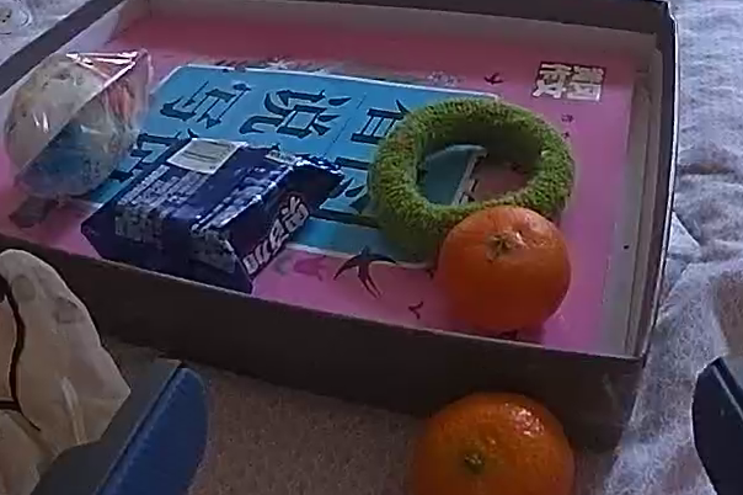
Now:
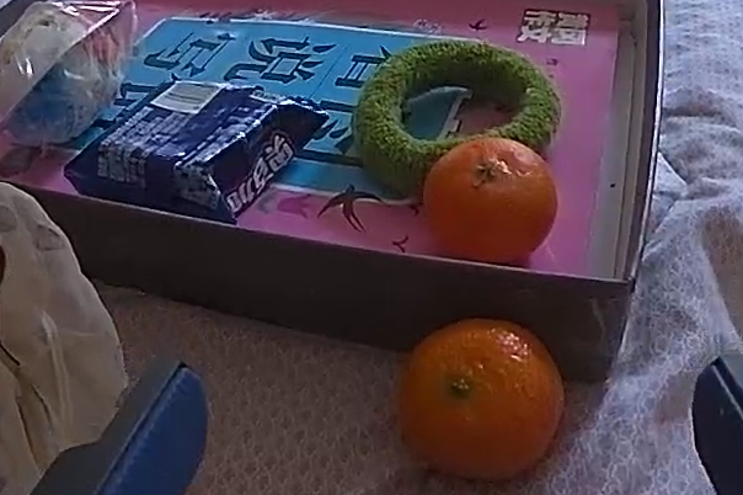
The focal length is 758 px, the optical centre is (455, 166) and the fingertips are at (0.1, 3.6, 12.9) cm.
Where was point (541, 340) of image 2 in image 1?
[553, 412]
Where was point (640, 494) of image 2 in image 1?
out of view
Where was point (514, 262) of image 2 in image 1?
[527, 334]
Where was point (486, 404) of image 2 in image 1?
[498, 479]
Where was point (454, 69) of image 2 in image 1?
[469, 129]
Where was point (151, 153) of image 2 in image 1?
[168, 215]
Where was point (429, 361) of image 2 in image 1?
[443, 434]
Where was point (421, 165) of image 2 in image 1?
[436, 231]
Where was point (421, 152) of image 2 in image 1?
[436, 217]
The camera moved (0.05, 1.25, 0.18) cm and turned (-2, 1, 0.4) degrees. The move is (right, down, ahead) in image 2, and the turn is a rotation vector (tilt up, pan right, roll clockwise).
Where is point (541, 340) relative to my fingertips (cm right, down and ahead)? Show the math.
In image 1: (553, 412)
Lens distortion: too large to triangulate
Estimated depth ~ 19.1 cm
Right of the camera = (x - centre x) * depth / focal length = (541 - 455) * 19.1 / 758 = 2.2 cm
Down from the camera = (y - centre y) * depth / focal length = (340 - 166) * 19.1 / 758 = 4.4 cm
Offset = (right, down, depth) - fingertips = (2.2, 4.4, 19.1) - (0.1, 3.6, 12.9) = (2.1, 0.8, 6.2) cm
Between the fingers? no
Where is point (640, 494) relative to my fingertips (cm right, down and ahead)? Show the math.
In image 1: out of view, so can't triangulate
Estimated depth ~ 16.5 cm
Right of the camera ~ 4.4 cm
Down from the camera ~ 7.8 cm
Offset = (right, down, depth) - fingertips = (4.4, 7.8, 16.5) - (0.1, 3.6, 12.9) = (4.3, 4.2, 3.6) cm
Between the fingers? no
